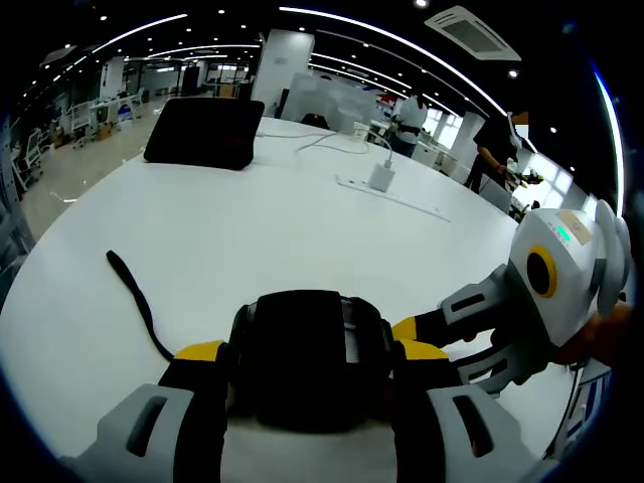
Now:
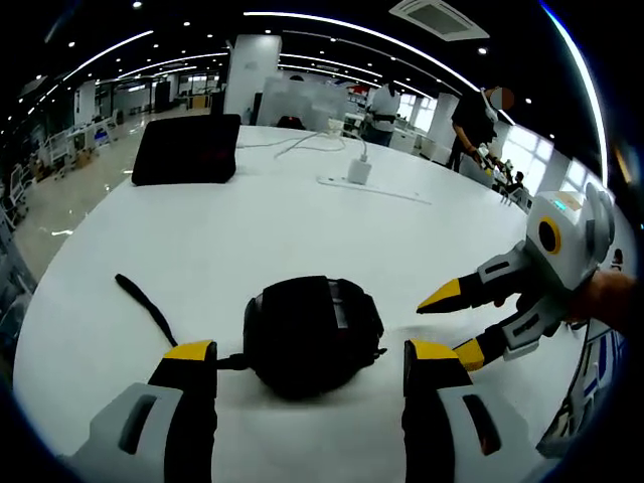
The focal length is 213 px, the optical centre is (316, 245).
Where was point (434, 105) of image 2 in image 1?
[459, 123]
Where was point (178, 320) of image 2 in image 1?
[163, 311]
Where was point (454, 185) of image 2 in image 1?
[472, 205]
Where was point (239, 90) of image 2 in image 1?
[268, 83]
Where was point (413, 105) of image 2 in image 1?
[438, 120]
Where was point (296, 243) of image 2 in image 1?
[306, 243]
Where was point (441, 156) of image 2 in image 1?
[460, 175]
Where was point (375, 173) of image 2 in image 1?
[397, 182]
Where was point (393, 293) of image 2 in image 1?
[405, 312]
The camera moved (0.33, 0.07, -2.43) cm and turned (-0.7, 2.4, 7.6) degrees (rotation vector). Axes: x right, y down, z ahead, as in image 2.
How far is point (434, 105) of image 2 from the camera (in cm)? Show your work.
Match in image 1: (459, 123)
Lens distortion: too large to triangulate
Depth by eye ≈ 471.1 cm
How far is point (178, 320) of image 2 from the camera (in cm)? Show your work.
Match in image 1: (163, 311)
Lens distortion: too large to triangulate
Depth by eye ≈ 15.8 cm
